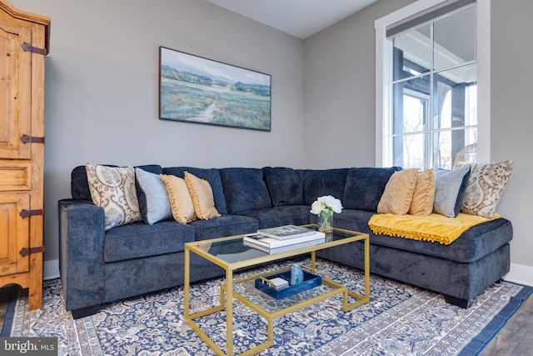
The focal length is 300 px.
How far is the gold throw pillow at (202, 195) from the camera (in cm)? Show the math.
Edges: (187, 171), (204, 220)
Physical size: about 42.3 cm
Size in the image = sqrt((204 - 187)^2 + (220 - 171)^2) = 52 px
Depth = focal length * physical size / size in the image = 300 * 42.3 / 52 = 244.0 cm
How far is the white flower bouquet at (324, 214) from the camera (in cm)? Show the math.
Edges: (326, 195), (326, 233)
Physical size: about 24.4 cm
Size in the image = 233 - 195 = 38 px
Depth = focal length * physical size / size in the image = 300 * 24.4 / 38 = 192.6 cm
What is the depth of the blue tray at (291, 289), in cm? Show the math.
Edges: (260, 291), (320, 276)
Physical size: about 34.5 cm
Size in the image = sqrt((320 - 260)^2 + (291 - 276)^2) = 62 px
Depth = focal length * physical size / size in the image = 300 * 34.5 / 62 = 166.9 cm
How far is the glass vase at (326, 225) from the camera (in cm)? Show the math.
Edges: (326, 214), (326, 234)
Physical size: about 13.3 cm
Size in the image = 234 - 214 = 20 px
Depth = focal length * physical size / size in the image = 300 * 13.3 / 20 = 199.5 cm
